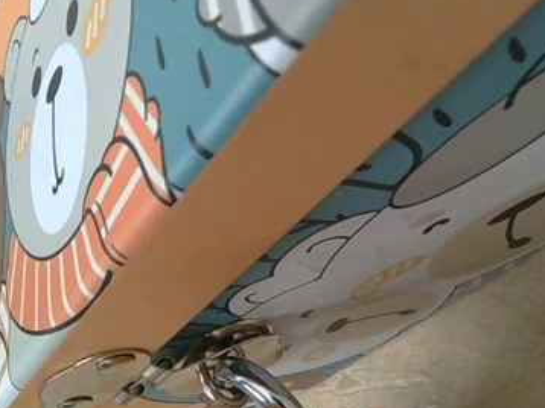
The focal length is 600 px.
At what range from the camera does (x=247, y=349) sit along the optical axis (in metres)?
0.089

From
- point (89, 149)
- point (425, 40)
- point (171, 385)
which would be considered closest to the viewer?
point (425, 40)

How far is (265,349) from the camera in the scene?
0.093 m

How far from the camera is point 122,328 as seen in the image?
6.8cm

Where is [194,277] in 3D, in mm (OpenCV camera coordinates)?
(-8, 8, 62)

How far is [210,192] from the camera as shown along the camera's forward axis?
5.0cm

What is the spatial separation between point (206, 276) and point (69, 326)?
0.016 meters

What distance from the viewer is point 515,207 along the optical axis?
0.077 m

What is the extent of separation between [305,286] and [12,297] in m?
0.039

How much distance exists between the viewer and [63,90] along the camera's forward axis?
72 mm

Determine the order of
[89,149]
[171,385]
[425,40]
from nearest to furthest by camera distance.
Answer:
1. [425,40]
2. [89,149]
3. [171,385]

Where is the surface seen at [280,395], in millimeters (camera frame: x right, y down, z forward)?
(1, 27, 84)

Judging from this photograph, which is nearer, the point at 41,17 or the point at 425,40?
the point at 425,40

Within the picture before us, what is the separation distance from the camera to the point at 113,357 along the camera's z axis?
0.074 m

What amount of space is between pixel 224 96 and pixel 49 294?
39 mm

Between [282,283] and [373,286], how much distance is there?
18 mm

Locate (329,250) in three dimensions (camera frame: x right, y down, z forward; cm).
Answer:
(0.7, 0.6, 7.1)

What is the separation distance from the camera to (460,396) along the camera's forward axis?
108mm

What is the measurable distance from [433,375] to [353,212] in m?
0.063

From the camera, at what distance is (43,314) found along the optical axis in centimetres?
7.1

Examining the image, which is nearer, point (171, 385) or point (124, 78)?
point (124, 78)

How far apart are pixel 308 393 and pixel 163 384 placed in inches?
2.24

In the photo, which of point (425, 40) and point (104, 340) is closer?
point (425, 40)
